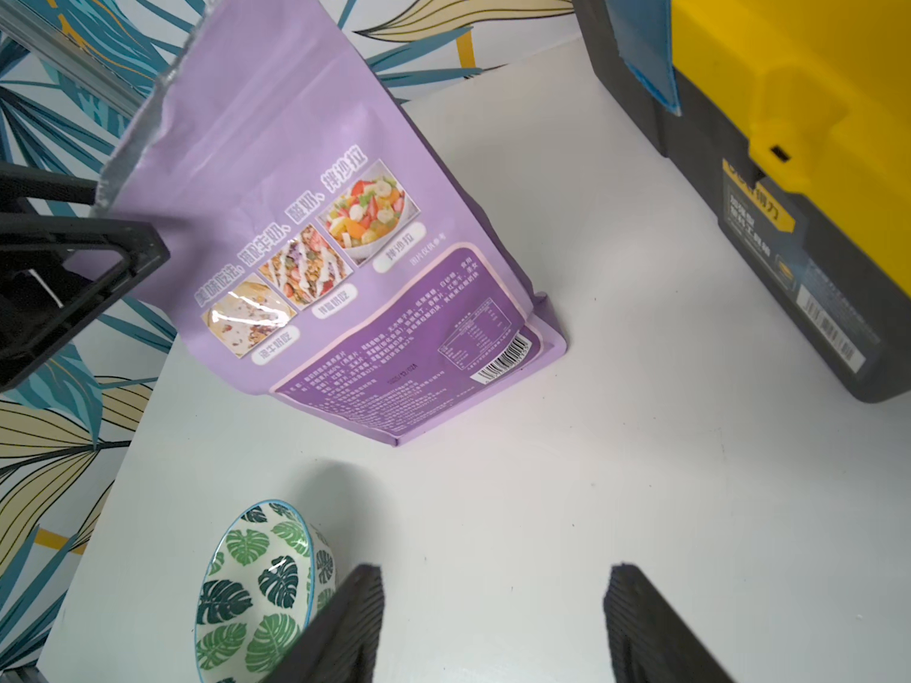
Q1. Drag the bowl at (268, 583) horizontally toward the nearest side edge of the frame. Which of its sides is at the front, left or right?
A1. Left

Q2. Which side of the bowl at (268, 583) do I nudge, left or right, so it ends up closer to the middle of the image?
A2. Left

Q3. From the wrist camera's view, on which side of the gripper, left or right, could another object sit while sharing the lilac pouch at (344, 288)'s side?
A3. Left

